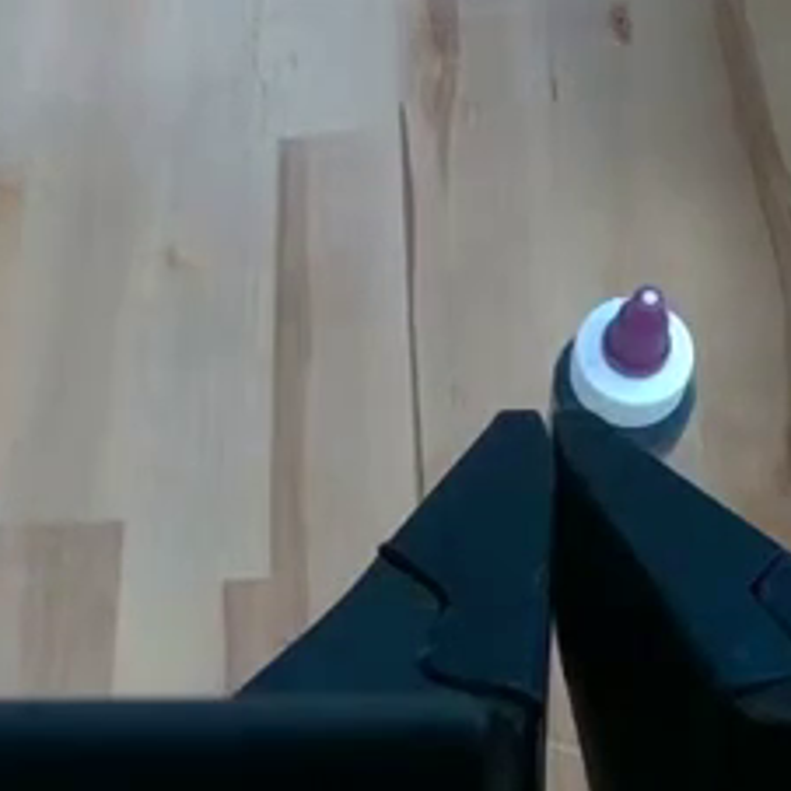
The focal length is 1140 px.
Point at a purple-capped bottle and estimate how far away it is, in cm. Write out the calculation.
Position in the image: (624, 376)
Endpoints: (575, 337), (695, 387)
Span in pixels = √((695 - 575)² + (387 - 337)²) = 130 px
Real span ≈ 2.9 cm
Distance = focal length · real span / span in pixels = 1140 · 2.9 / 130 = 25.4 cm
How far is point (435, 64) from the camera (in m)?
0.420
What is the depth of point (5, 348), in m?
0.368
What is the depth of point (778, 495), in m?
0.340
